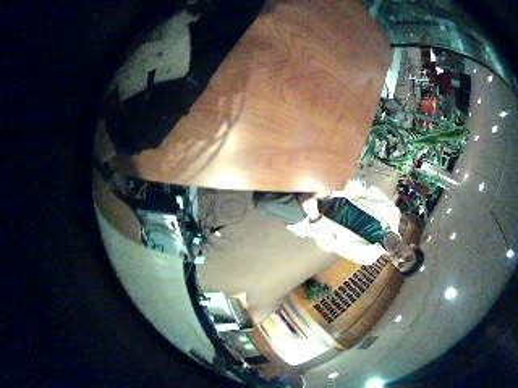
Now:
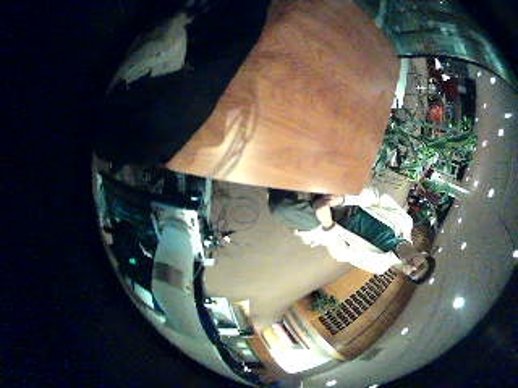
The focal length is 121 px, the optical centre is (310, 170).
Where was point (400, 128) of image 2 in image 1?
[390, 119]
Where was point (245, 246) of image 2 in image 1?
[236, 239]
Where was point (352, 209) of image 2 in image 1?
[339, 201]
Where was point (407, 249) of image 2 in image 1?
[394, 241]
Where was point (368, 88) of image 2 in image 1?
[355, 76]
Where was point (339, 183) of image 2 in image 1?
[321, 181]
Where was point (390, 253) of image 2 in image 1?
[377, 244]
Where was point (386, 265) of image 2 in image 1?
[373, 257]
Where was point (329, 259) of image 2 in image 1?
[318, 250]
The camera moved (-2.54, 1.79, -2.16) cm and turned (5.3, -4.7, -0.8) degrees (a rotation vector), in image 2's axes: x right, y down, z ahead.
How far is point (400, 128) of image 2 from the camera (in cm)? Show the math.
Match in image 1: (390, 119)
Lens distortion: too large to triangulate
Estimated depth ≈ 62.9 cm
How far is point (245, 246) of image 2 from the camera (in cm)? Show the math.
Match in image 1: (236, 239)
Lens distortion: too large to triangulate
Estimated depth ≈ 111.2 cm
